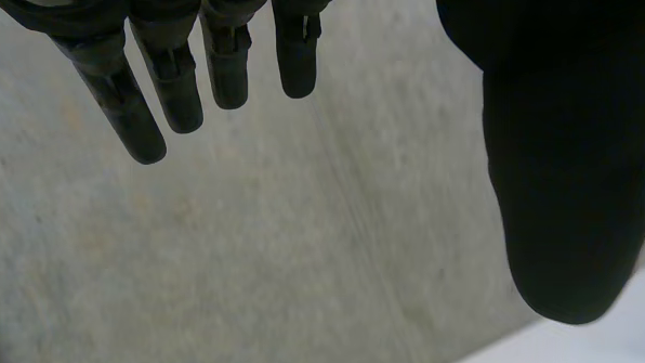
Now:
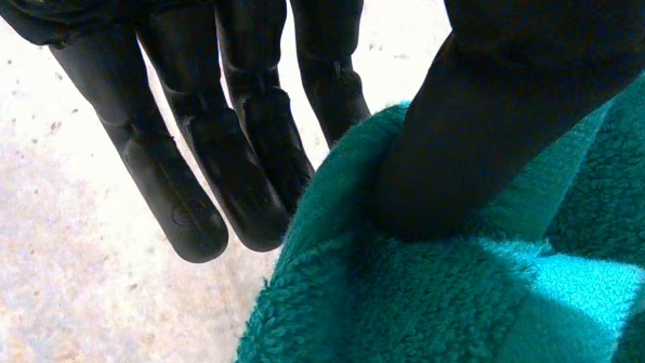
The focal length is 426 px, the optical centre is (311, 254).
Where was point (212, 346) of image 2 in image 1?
[314, 189]
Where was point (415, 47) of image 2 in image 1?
out of view
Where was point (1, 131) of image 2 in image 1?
out of view
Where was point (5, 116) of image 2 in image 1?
out of view
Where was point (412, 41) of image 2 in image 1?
out of view
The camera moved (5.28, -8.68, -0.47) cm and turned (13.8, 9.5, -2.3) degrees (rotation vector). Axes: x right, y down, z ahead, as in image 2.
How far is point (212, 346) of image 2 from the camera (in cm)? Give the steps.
In image 1: (314, 189)
Lens distortion: small
With the camera's turn undone = (314, 189) rotated by (-13.8, -9.5, 2.3) degrees = (243, 291)
Parallax in y = 291 - 346 = -55 px
Pixels from centre = 291 - 254 = 37 px
Depth = (focal length * move down - pixels from centre * move ahead) / parallax = (426 * (-8.68) - 37 * (-0.47)) / (-55) = (-3697.68 - (-17.39)) / (-55) = -3680.29 / (-55) = 66.9 cm
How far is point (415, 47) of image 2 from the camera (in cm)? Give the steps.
In image 1: out of view, so can't triangulate
Depth ~ 88.3 cm
